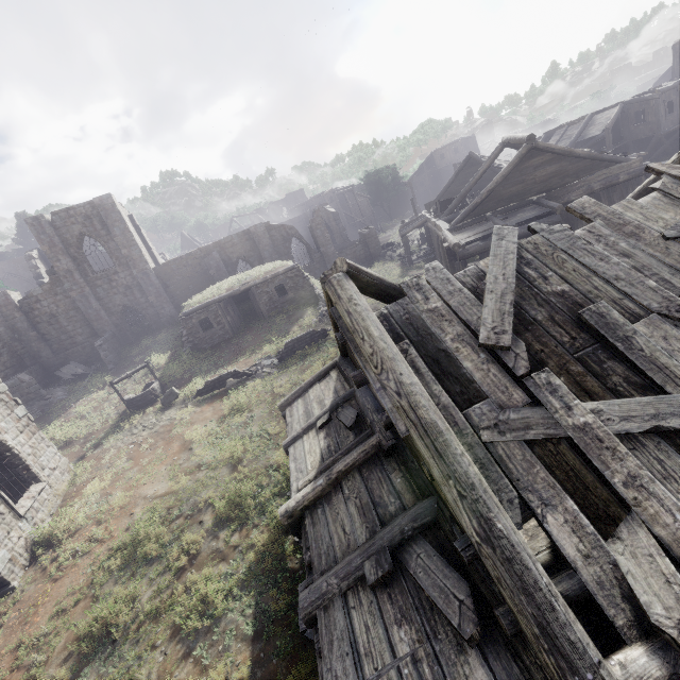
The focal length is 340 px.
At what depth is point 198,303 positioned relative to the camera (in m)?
22.7

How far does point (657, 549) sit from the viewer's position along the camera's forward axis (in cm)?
298

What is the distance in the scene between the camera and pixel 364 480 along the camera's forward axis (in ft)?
19.6

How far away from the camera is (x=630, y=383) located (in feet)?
12.8

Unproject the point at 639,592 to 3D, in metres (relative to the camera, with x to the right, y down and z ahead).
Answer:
(2.50, 2.11, 2.84)

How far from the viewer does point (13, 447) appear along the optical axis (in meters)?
12.9

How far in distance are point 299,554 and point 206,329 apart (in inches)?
712

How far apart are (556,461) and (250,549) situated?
847 centimetres

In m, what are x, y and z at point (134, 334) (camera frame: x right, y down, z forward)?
(-17.91, -0.51, 29.62)

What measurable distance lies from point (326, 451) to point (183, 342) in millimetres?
19729

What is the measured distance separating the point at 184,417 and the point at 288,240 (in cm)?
1970

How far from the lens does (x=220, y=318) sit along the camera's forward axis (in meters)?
22.8

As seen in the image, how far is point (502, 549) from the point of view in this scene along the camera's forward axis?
10.2ft

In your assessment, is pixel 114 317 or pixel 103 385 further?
pixel 114 317

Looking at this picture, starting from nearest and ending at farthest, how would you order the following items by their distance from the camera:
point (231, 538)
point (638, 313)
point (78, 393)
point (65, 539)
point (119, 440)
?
point (638, 313) < point (231, 538) < point (65, 539) < point (119, 440) < point (78, 393)

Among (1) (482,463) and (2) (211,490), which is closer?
(1) (482,463)

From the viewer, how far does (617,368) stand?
403 cm

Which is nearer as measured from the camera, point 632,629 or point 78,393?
point 632,629

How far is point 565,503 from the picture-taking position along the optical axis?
11.0 feet

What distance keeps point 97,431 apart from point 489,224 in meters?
22.9

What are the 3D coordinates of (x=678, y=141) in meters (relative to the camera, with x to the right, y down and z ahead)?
(28.99, -16.97, 29.12)

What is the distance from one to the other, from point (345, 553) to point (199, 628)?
547cm

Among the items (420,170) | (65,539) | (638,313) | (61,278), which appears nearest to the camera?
(638,313)
